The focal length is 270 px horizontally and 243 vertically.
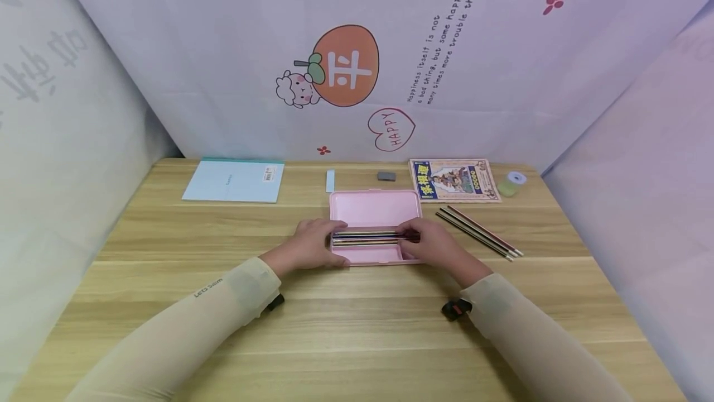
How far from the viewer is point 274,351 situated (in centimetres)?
42.4

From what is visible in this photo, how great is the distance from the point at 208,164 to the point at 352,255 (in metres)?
0.444

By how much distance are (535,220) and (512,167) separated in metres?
0.173

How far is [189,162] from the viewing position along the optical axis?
2.207 feet

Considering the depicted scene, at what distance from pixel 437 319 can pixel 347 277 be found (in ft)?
0.580

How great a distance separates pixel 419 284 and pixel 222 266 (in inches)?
14.39

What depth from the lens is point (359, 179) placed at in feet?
2.187

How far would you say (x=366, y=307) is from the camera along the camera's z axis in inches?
18.63

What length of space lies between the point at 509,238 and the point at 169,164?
82.7cm

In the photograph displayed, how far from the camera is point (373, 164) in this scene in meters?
0.724

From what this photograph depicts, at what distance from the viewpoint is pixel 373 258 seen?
0.518 meters

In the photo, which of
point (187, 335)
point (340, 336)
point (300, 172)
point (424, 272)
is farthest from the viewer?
point (300, 172)

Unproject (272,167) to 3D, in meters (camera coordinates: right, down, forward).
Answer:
(-0.196, -0.093, 0.673)

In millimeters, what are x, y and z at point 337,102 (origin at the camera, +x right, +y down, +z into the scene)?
(-26, -225, 547)

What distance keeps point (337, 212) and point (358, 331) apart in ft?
0.811

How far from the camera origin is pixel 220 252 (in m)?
0.510

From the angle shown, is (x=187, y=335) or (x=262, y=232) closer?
(x=187, y=335)

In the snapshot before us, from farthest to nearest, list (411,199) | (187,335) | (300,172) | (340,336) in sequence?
1. (300,172)
2. (411,199)
3. (340,336)
4. (187,335)

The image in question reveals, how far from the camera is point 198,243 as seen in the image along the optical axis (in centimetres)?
52.8

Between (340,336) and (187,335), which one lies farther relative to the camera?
(340,336)

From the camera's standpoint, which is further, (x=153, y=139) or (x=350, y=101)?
(x=153, y=139)

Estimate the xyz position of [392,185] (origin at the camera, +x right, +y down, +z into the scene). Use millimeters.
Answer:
(102, -42, 646)

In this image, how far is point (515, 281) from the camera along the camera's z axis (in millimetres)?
521
